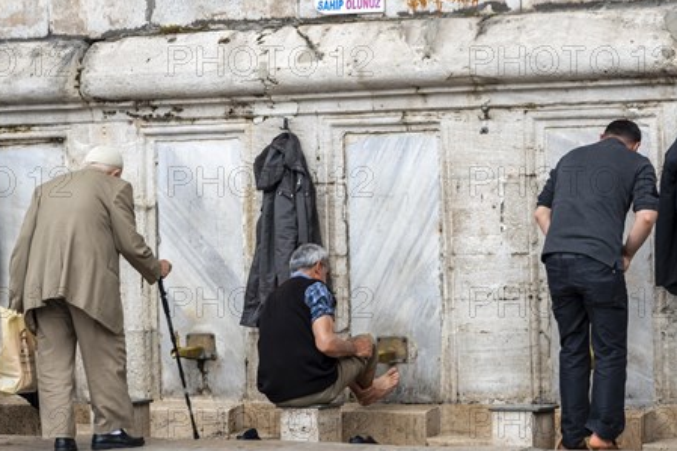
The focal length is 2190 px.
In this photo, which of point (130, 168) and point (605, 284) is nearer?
point (605, 284)

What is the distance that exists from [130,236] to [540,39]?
2.55m

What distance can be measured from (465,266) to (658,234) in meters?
1.14

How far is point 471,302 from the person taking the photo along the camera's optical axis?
12283 millimetres

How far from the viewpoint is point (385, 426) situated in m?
12.2

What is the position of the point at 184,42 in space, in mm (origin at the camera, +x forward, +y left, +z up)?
(12881, 904, 1073)

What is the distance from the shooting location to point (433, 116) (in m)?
12.4

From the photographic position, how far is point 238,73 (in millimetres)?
12681

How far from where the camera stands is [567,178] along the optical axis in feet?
37.0

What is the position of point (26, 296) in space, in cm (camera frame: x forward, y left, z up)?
(1108, 158, -36)

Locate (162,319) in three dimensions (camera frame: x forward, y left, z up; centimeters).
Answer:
(1301, 105, -56)

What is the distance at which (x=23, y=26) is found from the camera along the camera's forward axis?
527 inches

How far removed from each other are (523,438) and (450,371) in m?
1.14

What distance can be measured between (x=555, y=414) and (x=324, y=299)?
4.69 ft

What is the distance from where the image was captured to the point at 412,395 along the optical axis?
12.5 m

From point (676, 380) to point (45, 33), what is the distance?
439 cm

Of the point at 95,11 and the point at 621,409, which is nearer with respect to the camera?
the point at 621,409

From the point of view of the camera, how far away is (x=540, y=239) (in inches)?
478

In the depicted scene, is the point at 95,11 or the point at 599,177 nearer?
the point at 599,177

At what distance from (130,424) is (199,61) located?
248 cm

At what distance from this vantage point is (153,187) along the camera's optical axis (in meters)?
13.0
